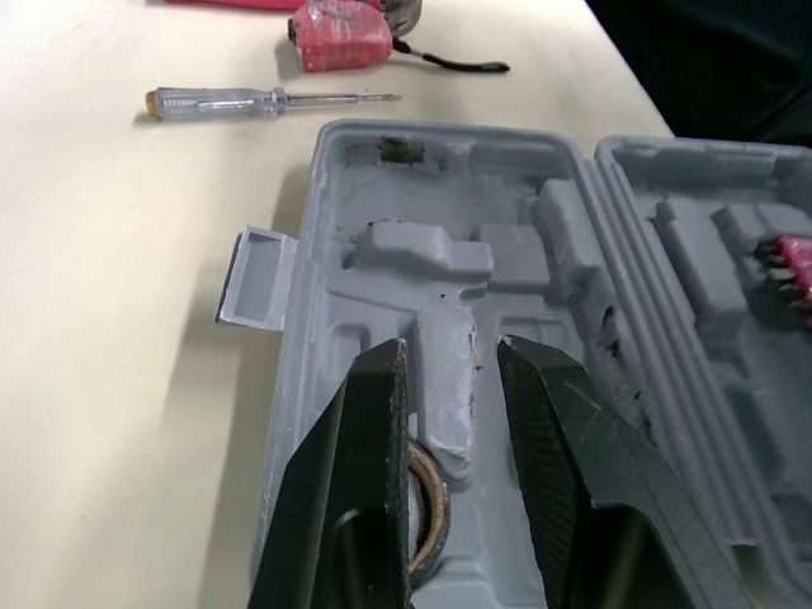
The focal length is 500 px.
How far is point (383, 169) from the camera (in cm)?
23.4
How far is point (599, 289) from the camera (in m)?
0.19
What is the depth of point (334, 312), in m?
0.18
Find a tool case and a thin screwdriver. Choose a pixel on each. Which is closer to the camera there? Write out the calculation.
Tool case: pixel (449, 237), depth: about 19.9 cm
Thin screwdriver: pixel (168, 104), depth: about 24.9 cm
Depths: 19.9 < 24.9
Closer to the camera: tool case
